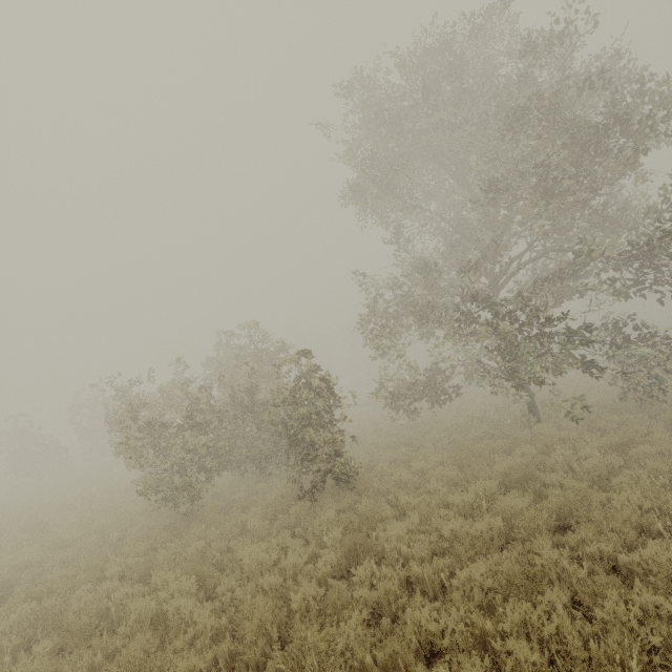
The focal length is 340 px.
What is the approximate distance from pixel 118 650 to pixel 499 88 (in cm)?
1766

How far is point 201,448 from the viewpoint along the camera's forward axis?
34.3 ft

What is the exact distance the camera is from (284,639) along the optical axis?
189 inches

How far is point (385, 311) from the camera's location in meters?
14.5

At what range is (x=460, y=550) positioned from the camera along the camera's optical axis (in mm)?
5645

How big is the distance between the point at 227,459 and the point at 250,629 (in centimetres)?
832

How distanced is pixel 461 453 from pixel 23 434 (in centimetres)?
3463

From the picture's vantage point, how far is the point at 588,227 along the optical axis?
42.2 feet

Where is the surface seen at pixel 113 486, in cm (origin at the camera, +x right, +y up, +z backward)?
(-1166, -791, -1764)

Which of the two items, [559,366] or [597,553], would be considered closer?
[597,553]

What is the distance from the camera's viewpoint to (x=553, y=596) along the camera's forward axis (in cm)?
435

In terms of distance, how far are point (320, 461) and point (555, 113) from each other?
1204 centimetres

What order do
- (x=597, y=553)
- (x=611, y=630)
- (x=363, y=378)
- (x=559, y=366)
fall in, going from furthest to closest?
(x=363, y=378)
(x=559, y=366)
(x=597, y=553)
(x=611, y=630)

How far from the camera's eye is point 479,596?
4.72m

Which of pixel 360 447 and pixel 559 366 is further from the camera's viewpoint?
pixel 360 447

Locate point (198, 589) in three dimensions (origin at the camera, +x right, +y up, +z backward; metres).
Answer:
(-2.62, -4.86, -6.43)

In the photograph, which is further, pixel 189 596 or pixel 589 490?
pixel 589 490

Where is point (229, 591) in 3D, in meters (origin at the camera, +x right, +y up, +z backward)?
(-2.03, -4.86, -6.39)

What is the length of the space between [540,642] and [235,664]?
3903 millimetres

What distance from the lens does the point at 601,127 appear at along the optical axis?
839 cm

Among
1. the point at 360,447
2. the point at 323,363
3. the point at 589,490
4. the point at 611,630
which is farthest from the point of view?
the point at 323,363

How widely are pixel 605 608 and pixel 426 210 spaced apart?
14255 millimetres
